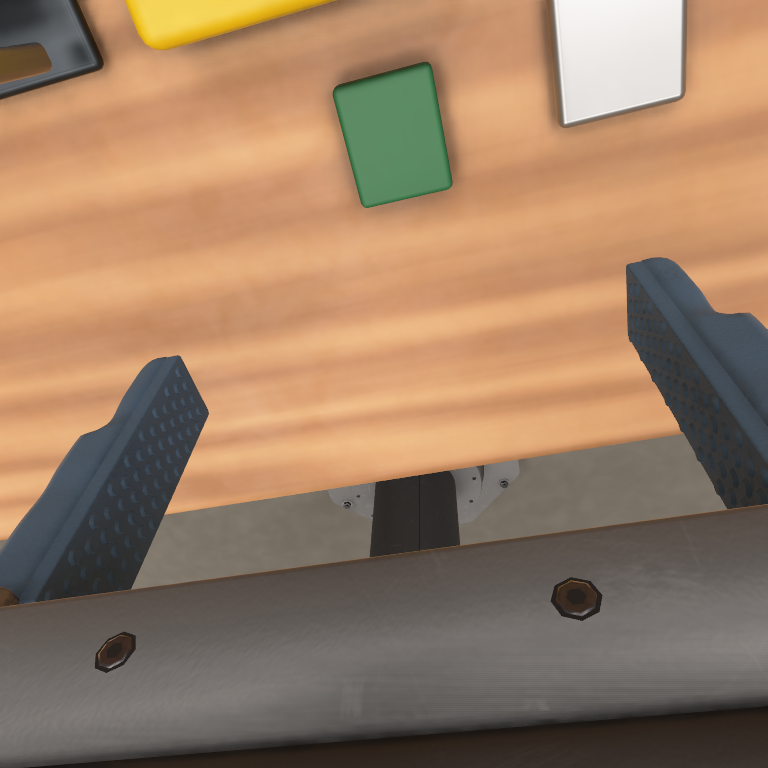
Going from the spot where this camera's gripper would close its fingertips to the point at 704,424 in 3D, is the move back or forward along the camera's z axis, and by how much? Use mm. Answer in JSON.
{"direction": "back", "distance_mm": 49}

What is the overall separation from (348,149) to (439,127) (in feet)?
0.14

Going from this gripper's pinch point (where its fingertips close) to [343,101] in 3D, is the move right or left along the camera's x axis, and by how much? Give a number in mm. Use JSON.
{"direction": "left", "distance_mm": 21}

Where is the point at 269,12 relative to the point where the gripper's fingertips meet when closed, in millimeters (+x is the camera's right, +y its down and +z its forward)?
(-48, -133, 81)

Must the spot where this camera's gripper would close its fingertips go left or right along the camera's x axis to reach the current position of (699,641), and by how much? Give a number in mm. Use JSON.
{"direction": "right", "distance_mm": 24}

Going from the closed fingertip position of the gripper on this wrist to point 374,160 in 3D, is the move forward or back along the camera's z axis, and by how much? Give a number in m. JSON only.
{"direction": "forward", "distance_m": 0.128}

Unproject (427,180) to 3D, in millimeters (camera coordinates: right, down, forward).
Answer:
(20, -95, 286)

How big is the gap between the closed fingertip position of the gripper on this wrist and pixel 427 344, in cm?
19.6

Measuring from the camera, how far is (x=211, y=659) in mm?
64

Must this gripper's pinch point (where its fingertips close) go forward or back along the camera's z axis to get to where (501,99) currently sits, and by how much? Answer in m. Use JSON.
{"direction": "forward", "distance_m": 0.123}

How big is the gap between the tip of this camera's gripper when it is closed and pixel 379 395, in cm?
21.6

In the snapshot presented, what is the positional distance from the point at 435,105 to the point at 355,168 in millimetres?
45

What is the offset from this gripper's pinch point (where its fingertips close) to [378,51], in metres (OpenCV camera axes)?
(-0.006, -0.137, 0.115)

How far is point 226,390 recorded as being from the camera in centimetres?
37.3

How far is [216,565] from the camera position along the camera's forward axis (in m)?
1.67

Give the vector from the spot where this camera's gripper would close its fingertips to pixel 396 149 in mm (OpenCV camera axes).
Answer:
(2, -97, 125)

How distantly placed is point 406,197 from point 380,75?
0.175ft

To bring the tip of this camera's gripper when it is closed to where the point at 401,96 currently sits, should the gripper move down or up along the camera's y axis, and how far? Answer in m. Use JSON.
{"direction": "up", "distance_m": 0.116}

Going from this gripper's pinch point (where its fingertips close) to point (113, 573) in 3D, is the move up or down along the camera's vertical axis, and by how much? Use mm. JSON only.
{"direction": "down", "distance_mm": 46}

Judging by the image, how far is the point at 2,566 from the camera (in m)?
0.10
